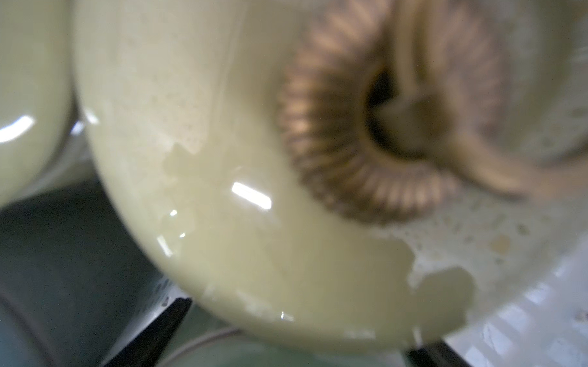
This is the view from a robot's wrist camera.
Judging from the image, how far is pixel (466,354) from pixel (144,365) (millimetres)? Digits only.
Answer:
203
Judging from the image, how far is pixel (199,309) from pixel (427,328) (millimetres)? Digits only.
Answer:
70
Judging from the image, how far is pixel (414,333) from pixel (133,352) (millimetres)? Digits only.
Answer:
77
